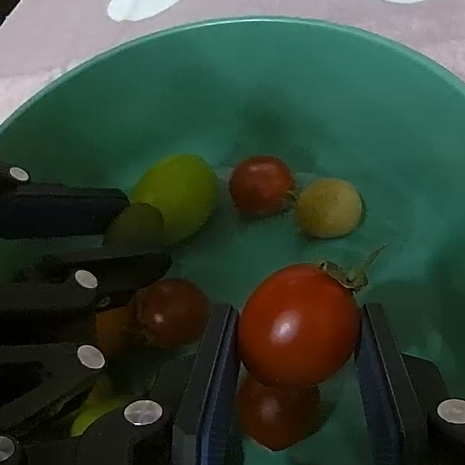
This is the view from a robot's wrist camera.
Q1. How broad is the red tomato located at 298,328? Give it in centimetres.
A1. roughly 2.6 centimetres

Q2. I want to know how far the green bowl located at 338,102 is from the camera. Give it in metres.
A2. roughly 0.209 metres

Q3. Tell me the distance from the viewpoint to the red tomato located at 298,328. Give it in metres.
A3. roughly 0.102 metres

